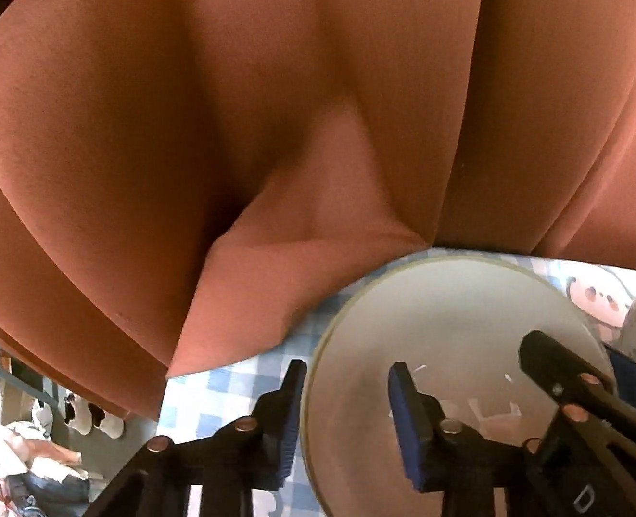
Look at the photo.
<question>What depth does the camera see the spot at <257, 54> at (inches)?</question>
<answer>5.9 inches or so.</answer>
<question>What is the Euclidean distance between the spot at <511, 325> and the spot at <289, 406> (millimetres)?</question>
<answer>approx 104 millimetres</answer>
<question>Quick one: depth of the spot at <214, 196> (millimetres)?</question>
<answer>It's roughly 241 millimetres from the lens.</answer>
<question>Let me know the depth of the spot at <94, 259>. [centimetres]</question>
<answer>Maybe 15.5 centimetres.</answer>
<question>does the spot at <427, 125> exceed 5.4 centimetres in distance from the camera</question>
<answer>Yep</answer>
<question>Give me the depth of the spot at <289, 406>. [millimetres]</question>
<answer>The depth is 84 millimetres.</answer>
